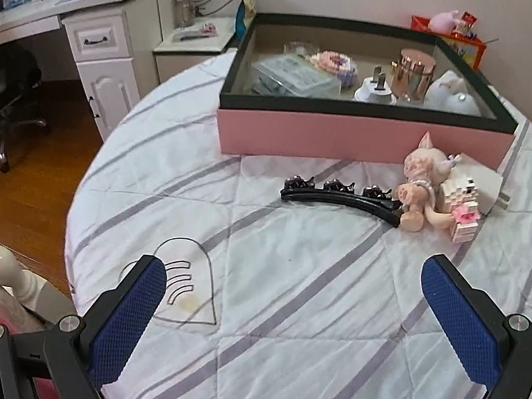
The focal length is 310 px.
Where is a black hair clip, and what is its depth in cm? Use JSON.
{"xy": [374, 201], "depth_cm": 22.6}
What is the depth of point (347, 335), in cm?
15.9
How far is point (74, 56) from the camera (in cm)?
93.8
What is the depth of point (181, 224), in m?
0.21
